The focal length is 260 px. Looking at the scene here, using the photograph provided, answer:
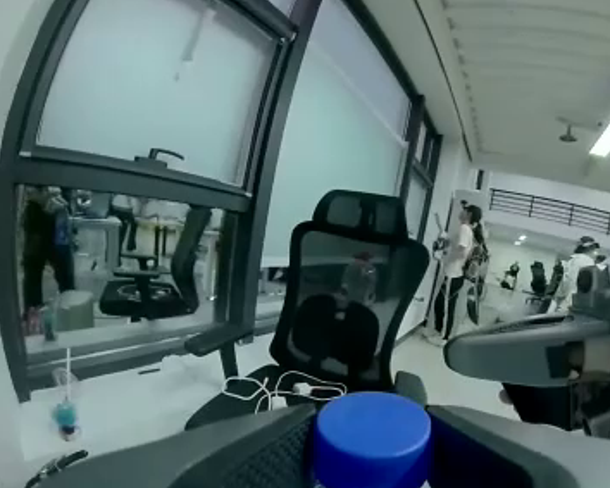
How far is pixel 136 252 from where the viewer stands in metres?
0.946

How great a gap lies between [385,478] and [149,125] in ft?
3.578

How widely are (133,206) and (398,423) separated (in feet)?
3.525

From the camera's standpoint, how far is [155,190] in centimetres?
87.6

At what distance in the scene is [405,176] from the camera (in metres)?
2.445

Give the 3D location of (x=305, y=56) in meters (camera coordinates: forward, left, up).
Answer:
(1.315, 0.036, 1.030)

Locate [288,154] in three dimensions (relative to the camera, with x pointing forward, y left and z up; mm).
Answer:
(1373, 93, 469)

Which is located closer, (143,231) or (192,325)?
(143,231)

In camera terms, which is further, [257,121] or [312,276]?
[257,121]

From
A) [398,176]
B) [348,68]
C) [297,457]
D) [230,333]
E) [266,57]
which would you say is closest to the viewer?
[297,457]

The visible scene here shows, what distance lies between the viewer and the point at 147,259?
0.982 m

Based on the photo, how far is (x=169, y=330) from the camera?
3.607ft

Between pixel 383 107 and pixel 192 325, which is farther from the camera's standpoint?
pixel 383 107

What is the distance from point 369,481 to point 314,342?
2.974 feet

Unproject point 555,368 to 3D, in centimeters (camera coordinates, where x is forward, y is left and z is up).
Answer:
(9.0, -13.5, -6.6)

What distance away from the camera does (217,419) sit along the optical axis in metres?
0.595

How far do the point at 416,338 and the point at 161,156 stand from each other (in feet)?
9.325

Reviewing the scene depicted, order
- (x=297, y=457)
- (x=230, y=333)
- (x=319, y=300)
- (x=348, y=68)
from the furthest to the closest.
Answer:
(x=348, y=68)
(x=319, y=300)
(x=230, y=333)
(x=297, y=457)

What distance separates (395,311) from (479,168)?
13.460 ft

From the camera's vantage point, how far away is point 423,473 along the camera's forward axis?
0.184 feet

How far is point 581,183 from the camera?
8.343 ft

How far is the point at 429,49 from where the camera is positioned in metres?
1.736

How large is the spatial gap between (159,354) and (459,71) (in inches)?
126.25
